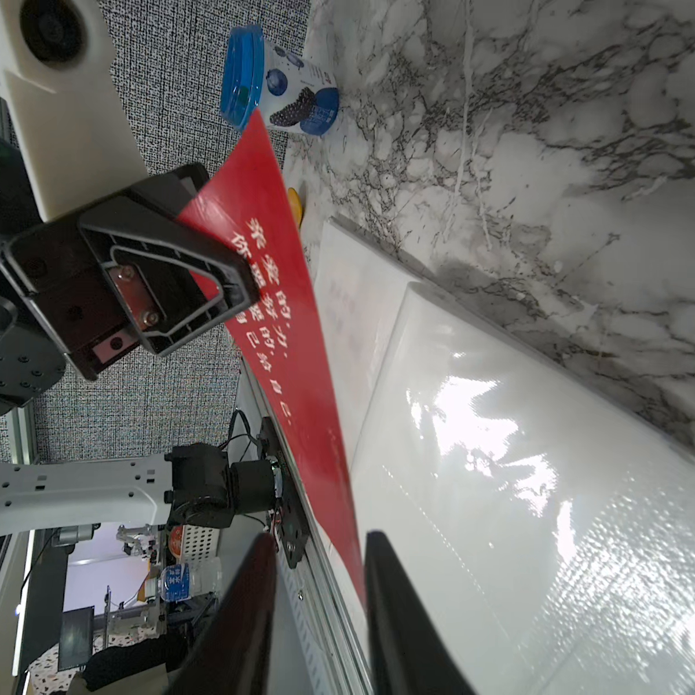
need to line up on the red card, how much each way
Approximately 23 millimetres to the left and 69 millimetres up.
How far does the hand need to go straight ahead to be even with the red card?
About 45 millimetres, forward only.
